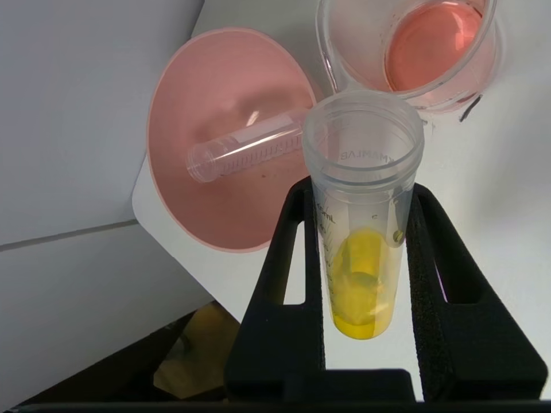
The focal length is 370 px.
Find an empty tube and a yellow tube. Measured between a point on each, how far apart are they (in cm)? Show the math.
Empty tube: at (244, 154), depth: about 28.9 cm
Yellow tube: at (362, 211), depth: about 10.8 cm
Gap across the image: about 8.6 cm
Depth gap = 28.9 - 10.8 = 18.1 cm
Distance = sqrt(gap across the image^2 + depth gap^2) = sqrt(8.6^2 + 18.1^2) = 20.0 cm
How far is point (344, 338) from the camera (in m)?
0.323
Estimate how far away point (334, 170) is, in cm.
10.2
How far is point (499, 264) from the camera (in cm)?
25.9
